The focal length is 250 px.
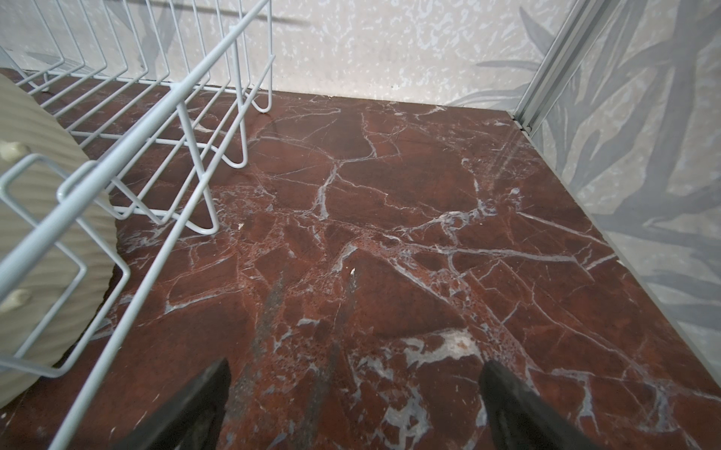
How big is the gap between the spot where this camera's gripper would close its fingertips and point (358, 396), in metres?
0.069

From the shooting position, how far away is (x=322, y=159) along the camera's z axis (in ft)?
0.928

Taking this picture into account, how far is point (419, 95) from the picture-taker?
424 millimetres

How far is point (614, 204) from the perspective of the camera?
0.309 m

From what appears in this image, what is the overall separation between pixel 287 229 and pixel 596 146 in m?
0.408

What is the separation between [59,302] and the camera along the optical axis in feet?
0.463

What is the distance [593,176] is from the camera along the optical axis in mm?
336

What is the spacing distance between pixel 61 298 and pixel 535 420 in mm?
226

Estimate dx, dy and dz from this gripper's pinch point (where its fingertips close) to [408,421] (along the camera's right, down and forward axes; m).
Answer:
(0.032, 0.053, 0.049)

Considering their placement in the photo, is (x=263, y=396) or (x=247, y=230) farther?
(x=247, y=230)

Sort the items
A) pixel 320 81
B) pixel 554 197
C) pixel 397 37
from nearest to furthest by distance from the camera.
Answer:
pixel 554 197 < pixel 397 37 < pixel 320 81

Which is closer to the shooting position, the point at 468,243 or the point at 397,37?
the point at 468,243

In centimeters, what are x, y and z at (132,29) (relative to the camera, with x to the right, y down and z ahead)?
(-30.1, -25.3, 34.6)

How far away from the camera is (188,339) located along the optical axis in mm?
159

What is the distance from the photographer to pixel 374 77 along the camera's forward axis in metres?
0.404

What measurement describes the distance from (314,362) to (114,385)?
111 millimetres

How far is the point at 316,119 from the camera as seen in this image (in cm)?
33.1

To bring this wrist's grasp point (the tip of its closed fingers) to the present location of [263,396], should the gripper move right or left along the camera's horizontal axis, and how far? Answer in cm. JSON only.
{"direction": "left", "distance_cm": 5.2}

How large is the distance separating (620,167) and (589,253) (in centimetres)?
15.2

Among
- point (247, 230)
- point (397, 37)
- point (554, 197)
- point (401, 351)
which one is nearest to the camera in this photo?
point (401, 351)

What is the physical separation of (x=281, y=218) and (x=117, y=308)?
12.3 centimetres

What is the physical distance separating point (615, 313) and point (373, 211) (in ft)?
0.682

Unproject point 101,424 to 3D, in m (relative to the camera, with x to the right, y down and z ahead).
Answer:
(-0.130, 0.096, 0.131)

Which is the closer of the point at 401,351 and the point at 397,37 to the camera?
the point at 401,351

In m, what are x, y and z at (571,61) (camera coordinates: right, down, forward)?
(0.315, -0.221, 0.362)

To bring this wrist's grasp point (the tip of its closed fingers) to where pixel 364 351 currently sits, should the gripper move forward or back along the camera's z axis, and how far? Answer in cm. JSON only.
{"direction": "forward", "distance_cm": 6.9}

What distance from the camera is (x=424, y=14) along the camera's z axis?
1.147ft
